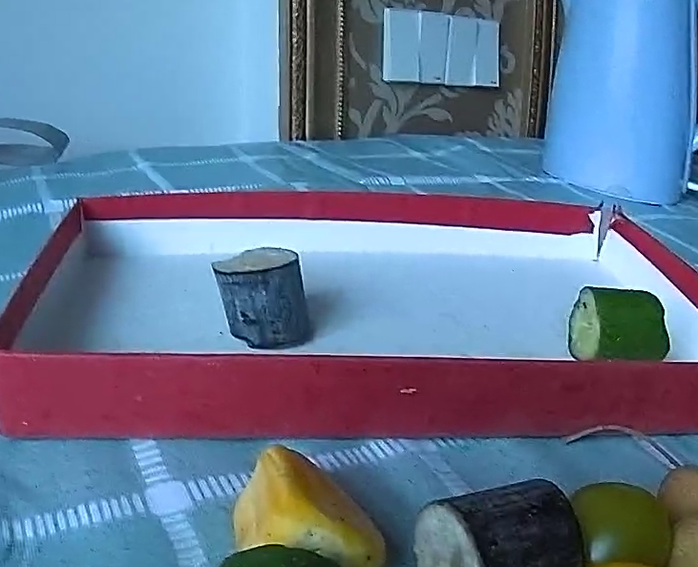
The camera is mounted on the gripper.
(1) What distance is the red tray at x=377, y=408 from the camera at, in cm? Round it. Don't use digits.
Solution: twenty-three centimetres
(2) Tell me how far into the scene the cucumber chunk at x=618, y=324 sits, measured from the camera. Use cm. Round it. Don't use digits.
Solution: thirty centimetres
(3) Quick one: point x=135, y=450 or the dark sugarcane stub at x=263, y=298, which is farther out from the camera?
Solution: the dark sugarcane stub at x=263, y=298
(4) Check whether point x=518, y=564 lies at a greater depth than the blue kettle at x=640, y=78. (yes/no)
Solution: no
